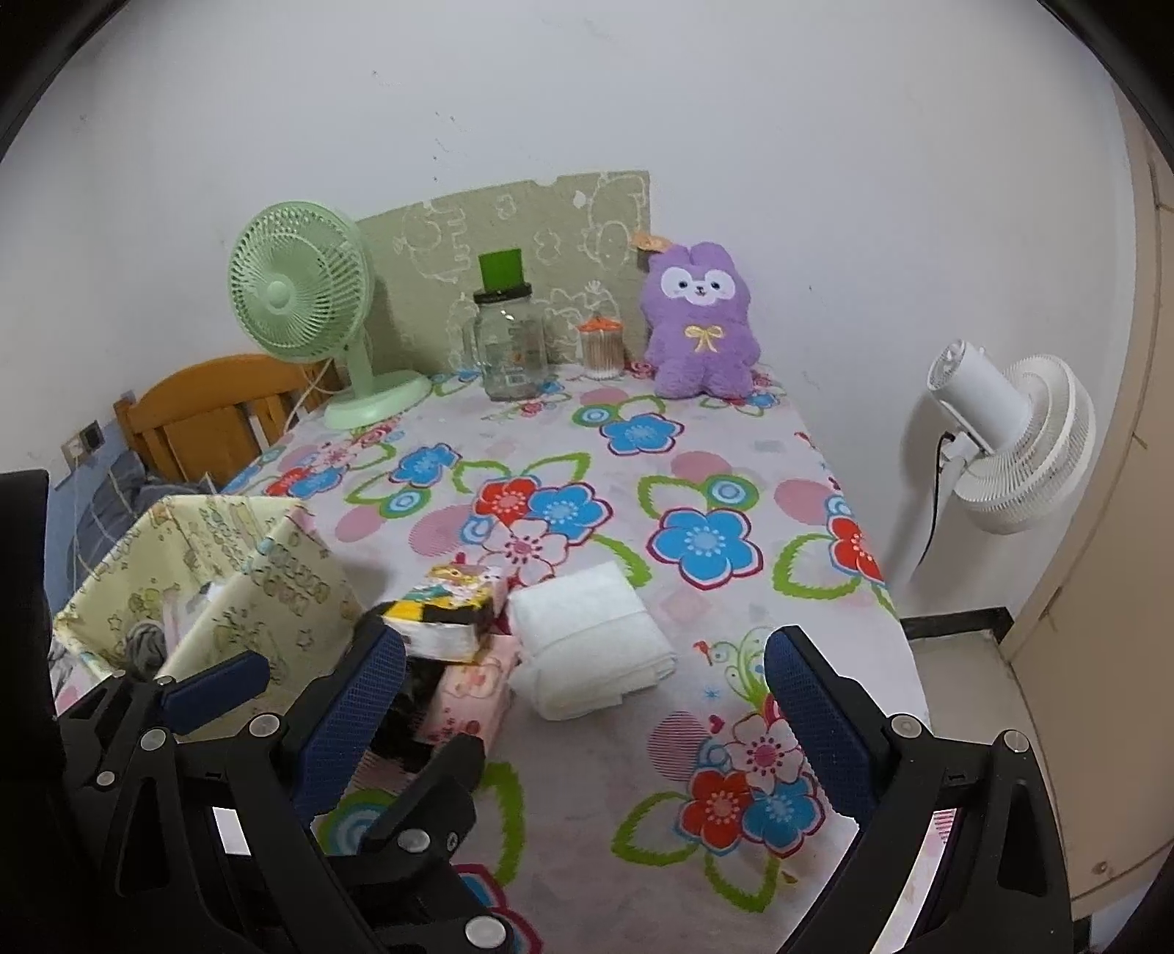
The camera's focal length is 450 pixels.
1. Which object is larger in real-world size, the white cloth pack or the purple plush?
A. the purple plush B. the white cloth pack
A.
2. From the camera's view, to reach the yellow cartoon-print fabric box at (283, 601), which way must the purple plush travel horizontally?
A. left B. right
A.
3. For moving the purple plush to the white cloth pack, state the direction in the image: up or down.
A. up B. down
B.
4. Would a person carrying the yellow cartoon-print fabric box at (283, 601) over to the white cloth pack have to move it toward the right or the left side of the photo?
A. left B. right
B.
